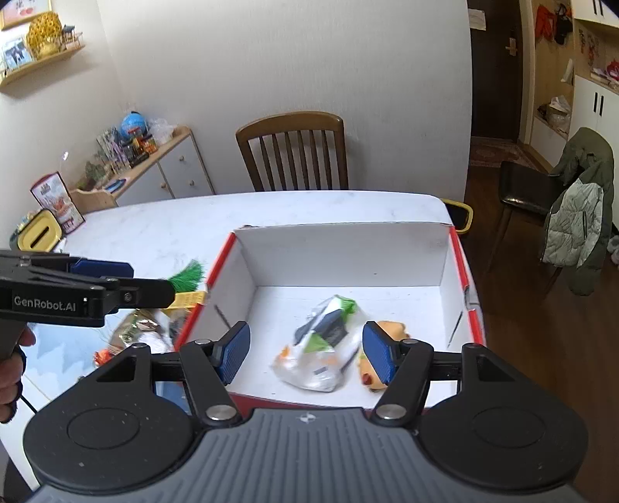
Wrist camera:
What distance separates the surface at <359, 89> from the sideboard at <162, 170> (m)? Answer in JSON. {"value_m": 0.870}
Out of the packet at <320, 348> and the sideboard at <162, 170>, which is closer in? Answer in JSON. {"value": "packet"}
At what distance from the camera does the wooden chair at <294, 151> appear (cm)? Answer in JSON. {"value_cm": 115.8}
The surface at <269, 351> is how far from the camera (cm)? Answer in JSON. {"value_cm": 34.8}
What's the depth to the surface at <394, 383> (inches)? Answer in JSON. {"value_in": 2.7}
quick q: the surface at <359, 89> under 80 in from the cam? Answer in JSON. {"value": true}
